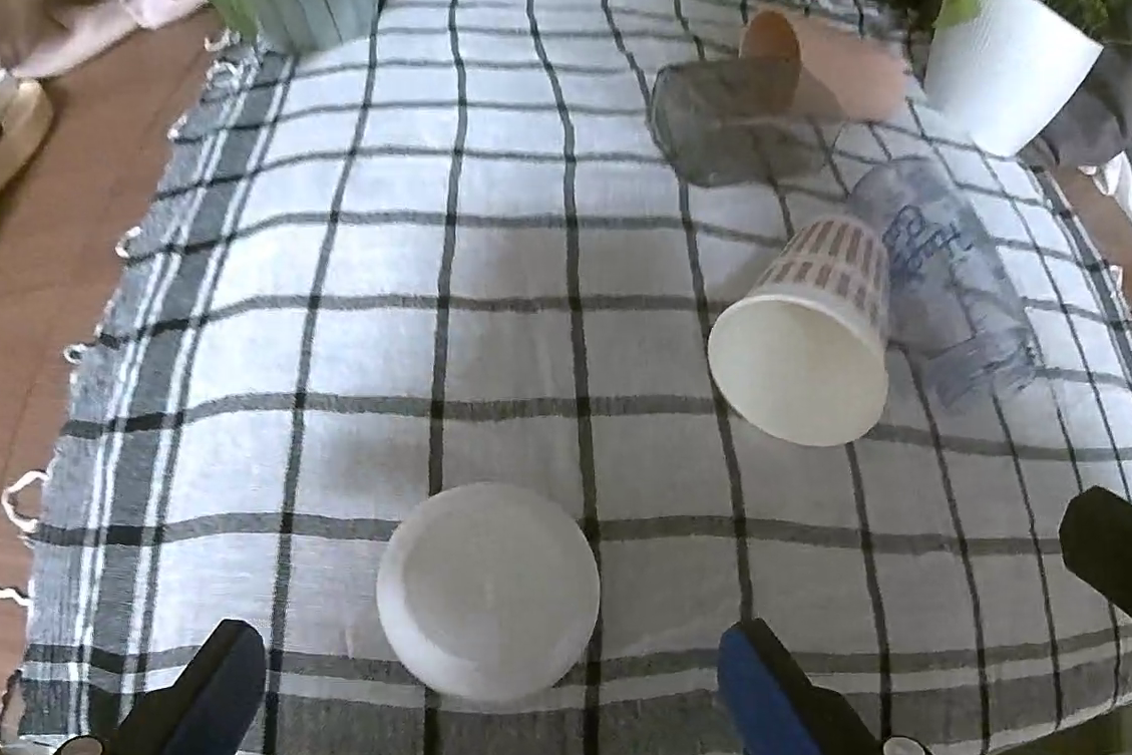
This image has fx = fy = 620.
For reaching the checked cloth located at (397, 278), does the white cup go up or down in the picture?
up

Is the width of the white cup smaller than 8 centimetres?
yes

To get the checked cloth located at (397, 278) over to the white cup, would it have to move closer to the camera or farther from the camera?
closer

